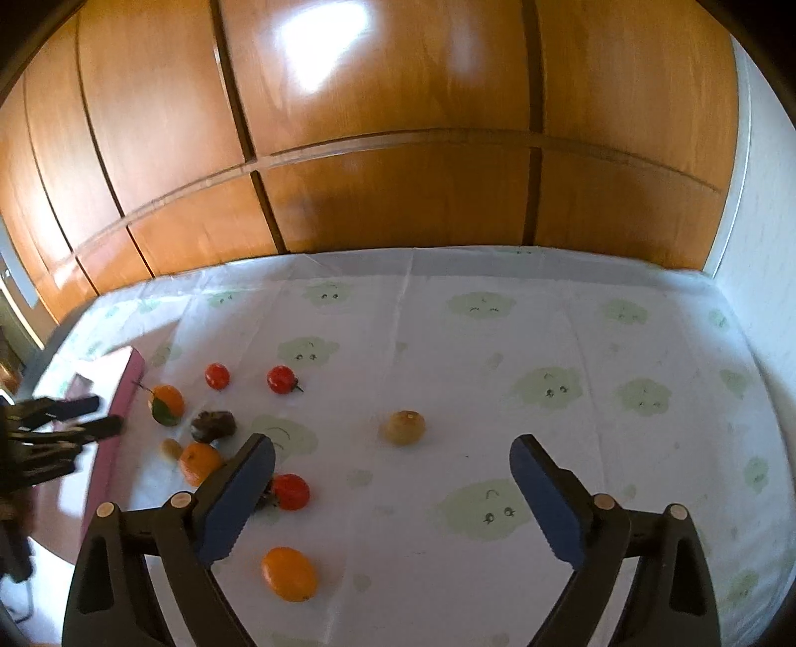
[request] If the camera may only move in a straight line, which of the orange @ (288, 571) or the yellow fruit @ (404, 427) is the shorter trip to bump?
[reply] the orange
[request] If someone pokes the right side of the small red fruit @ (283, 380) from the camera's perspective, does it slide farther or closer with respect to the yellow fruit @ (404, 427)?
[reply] farther
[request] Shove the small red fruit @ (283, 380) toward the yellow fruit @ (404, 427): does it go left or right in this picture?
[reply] right
